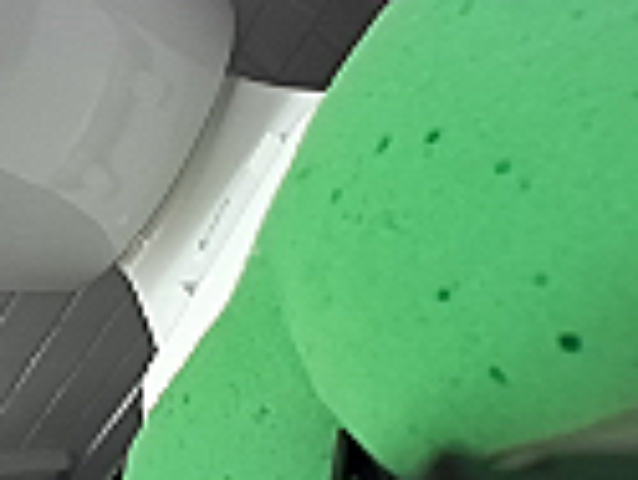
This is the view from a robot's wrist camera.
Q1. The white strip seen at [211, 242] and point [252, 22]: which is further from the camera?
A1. Point [252, 22]

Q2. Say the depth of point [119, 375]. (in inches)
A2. 32.3 in

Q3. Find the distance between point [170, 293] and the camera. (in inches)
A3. 15.4 in

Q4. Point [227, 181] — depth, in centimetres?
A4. 37.1 cm

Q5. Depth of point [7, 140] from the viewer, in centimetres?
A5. 30.3 cm

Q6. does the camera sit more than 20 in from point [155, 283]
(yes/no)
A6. No

